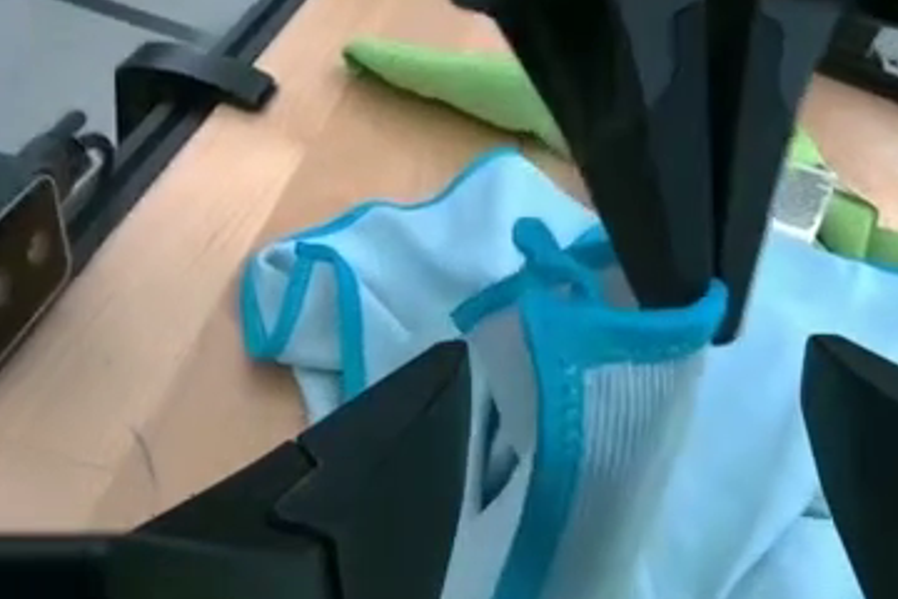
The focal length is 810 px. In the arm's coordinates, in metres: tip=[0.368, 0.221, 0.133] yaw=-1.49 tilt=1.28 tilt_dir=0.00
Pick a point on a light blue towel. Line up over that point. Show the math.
Light blue towel: pixel (604, 430)
Where the gripper would land: (636, 370)
Gap right in the image ≈ -0.002 m
Gap up in the image ≈ -0.005 m
Image right, in the arm's axes = (cos(yaw), sin(yaw)) = (cos(-1.49), sin(-1.49)) = (0.081, -0.997)
Image up, in the arm's axes = (-sin(yaw), cos(yaw)) = (0.997, 0.081)
Move = gap right * image right + gap up * image up = -0.002 * (0.081, -0.997) + (-0.005) * (0.997, 0.081) = (-0.005, 0.002) m
New position = tip + move = (0.368, 0.221) + (-0.005, 0.002) = (0.363, 0.223) m
Length of the move = sqrt((-0.005)^2 + 0.002^2) = 0.005 m
Lined up to begin with (within 0.02 m)? 0.005 < 0.02, so yes
